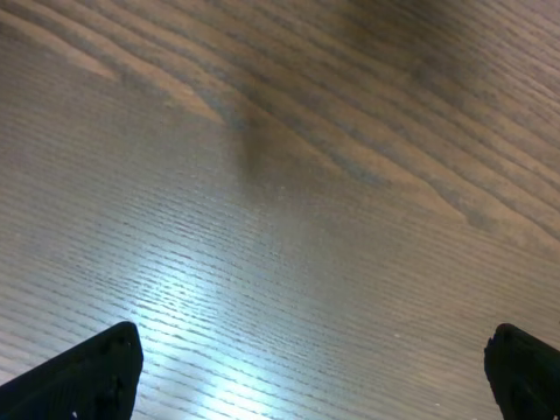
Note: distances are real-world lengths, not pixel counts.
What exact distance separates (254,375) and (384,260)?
10.7 cm

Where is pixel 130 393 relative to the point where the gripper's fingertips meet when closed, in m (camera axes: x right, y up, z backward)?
(-0.045, -0.013, -0.004)

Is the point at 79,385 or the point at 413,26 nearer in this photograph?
the point at 79,385

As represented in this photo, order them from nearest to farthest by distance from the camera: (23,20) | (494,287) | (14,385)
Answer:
(14,385), (23,20), (494,287)

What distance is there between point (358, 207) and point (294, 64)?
9.2 cm

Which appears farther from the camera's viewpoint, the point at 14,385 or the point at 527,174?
the point at 527,174

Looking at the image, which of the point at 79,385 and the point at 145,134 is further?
the point at 145,134

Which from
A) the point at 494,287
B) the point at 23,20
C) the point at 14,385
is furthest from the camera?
the point at 494,287

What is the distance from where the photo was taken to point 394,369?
0.789 ft

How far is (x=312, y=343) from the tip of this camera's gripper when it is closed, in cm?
15.0

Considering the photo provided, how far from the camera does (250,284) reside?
0.231 m

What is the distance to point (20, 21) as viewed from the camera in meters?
0.211

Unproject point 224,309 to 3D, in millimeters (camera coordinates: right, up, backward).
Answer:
(-33, -60, -232)

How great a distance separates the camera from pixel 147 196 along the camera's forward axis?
0.223 metres

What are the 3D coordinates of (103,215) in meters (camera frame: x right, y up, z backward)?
(-0.099, -0.003, -0.223)

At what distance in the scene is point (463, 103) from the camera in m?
0.225

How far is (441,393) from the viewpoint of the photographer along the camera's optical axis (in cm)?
24.4

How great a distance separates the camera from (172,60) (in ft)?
0.709

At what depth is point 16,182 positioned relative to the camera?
219 millimetres

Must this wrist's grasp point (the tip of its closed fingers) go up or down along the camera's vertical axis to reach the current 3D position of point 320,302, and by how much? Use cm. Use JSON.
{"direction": "down", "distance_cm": 2.4}

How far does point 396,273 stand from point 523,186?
101mm

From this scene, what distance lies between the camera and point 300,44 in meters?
0.218

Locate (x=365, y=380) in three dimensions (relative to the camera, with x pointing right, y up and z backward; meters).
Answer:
(0.056, -0.111, -0.240)

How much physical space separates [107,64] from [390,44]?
16.1cm

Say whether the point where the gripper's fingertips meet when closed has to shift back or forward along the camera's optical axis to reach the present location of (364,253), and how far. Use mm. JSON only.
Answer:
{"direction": "forward", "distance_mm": 137}

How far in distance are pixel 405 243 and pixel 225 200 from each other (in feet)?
0.372

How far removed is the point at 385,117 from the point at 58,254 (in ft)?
0.673
